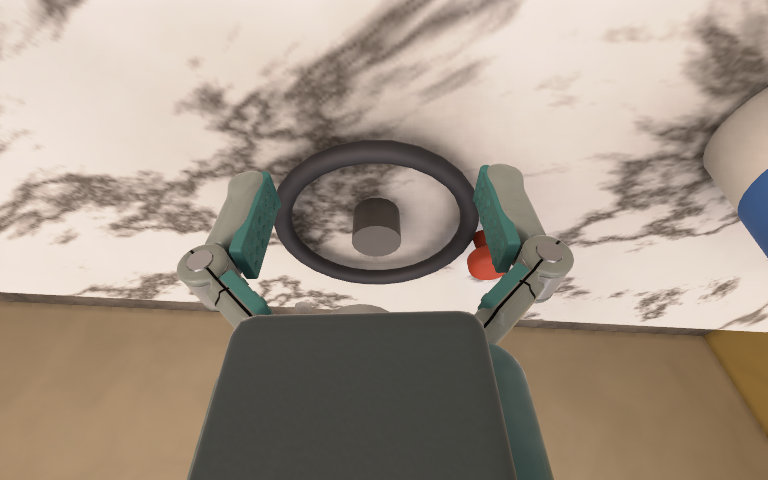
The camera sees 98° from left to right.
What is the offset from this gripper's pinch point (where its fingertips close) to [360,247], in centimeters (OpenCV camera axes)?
(-1.0, 2.4, 6.1)

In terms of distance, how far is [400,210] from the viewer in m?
0.188

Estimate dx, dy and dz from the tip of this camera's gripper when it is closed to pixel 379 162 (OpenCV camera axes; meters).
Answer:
(0.001, -0.013, 0.024)

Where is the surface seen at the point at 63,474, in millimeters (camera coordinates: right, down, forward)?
(-1350, 988, 1410)

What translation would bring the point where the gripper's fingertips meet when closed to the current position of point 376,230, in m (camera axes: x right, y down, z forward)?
(-0.001, 0.015, 0.050)

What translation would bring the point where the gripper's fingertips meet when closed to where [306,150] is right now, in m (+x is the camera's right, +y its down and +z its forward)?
(-0.033, -0.022, 0.037)

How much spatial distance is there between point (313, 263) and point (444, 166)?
99 millimetres

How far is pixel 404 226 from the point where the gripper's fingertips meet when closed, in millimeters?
82

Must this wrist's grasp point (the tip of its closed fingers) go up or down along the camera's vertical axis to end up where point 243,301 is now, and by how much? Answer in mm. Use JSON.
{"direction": "down", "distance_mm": 35}

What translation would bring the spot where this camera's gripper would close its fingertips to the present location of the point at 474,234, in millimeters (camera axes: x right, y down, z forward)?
(52, 17, 65)

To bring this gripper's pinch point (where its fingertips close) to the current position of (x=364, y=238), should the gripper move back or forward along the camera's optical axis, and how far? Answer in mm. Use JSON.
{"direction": "forward", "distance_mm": 55}

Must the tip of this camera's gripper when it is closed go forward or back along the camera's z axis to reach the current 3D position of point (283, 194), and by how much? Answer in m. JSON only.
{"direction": "forward", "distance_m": 0.038}

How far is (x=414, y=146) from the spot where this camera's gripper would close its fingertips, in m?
0.035

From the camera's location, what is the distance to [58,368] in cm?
165.1

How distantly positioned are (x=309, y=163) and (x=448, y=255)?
0.097 metres

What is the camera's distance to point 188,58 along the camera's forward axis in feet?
0.405

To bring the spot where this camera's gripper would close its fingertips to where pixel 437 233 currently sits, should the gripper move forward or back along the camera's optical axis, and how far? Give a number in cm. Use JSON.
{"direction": "forward", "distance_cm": 8.5}

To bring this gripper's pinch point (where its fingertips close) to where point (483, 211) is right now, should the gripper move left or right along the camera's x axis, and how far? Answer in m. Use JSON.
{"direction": "right", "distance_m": 0.035}

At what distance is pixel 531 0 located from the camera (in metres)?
0.111

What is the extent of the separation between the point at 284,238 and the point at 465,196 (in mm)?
97
